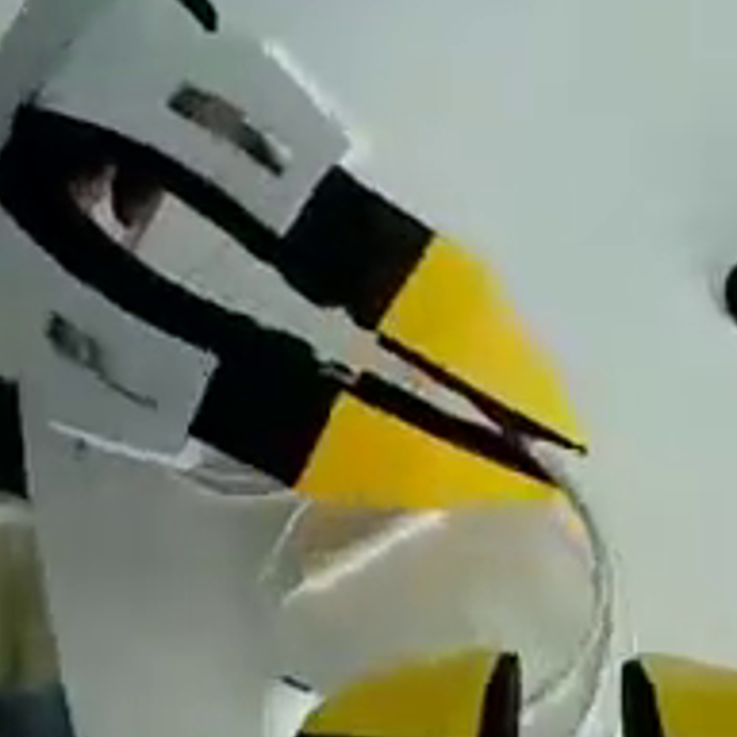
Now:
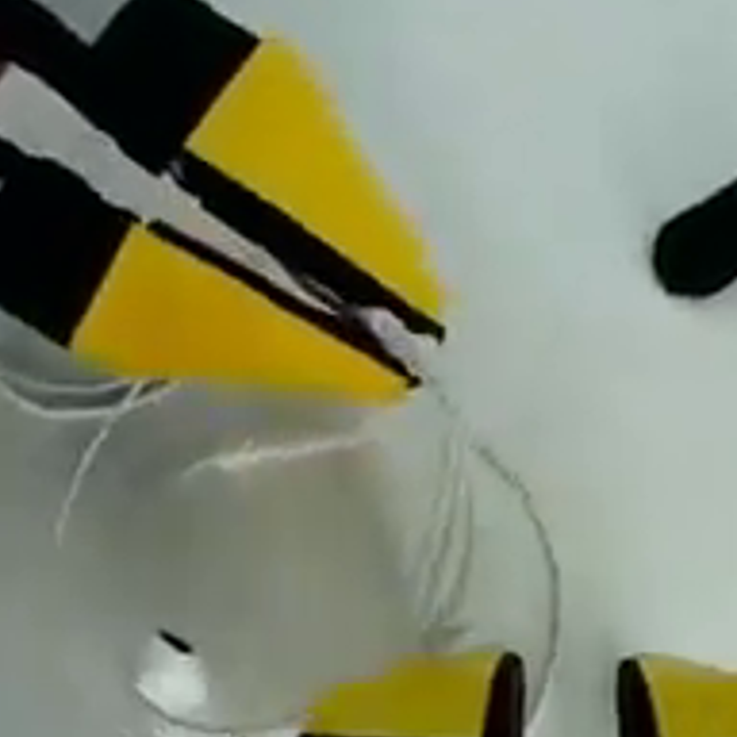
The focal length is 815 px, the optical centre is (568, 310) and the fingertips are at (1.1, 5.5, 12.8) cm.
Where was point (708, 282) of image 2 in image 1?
out of view
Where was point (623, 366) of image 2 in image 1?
[699, 405]
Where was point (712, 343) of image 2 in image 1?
out of view
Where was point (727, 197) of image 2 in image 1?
out of view
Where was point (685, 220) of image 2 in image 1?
out of view
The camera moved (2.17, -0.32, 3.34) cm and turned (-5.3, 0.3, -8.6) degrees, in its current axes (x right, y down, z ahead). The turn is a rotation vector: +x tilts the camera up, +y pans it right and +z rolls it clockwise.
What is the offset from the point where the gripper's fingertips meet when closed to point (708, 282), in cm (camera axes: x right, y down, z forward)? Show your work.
In image 1: out of view, so can't triangulate
Depth ~ 17.5 cm
Right of the camera = (x - centre x) * depth / focal length = (708 - 568) * 17.5 / 815 = 3.0 cm
Down from the camera = (y - centre y) * depth / focal length = (282 - 310) * 17.5 / 815 = -0.6 cm
From the fingertips = (right, down, depth) - fingertips = (3.0, -0.6, 17.5) - (1.1, 5.5, 12.8) = (1.9, -6.1, 4.7) cm
Between the fingers? no
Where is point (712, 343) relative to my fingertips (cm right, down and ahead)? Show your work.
In image 1: out of view, so can't triangulate
Depth ~ 17.0 cm
Right of the camera = (x - centre x) * depth / focal length = (712 - 568) * 17.0 / 815 = 3.0 cm
Down from the camera = (y - centre y) * depth / focal length = (343 - 310) * 17.0 / 815 = 0.7 cm
From the fingertips = (right, down, depth) - fingertips = (3.0, 0.7, 17.0) - (1.1, 5.5, 12.8) = (1.9, -4.8, 4.2) cm
Between the fingers? no
